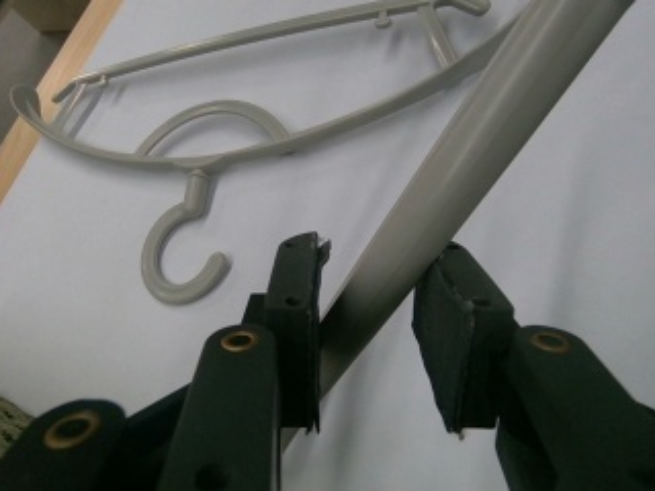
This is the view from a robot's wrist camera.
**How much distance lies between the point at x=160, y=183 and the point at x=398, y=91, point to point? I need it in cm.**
approximately 16.6 cm

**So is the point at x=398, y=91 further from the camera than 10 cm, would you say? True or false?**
true

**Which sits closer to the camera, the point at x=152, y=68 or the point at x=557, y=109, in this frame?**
the point at x=557, y=109

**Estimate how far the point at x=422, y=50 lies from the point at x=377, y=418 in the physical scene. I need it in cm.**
approximately 20.9 cm

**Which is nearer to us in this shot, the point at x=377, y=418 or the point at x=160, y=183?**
the point at x=377, y=418

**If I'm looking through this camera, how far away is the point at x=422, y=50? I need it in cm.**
approximately 26.5 cm

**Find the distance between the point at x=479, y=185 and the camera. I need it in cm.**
approximately 8.1 cm

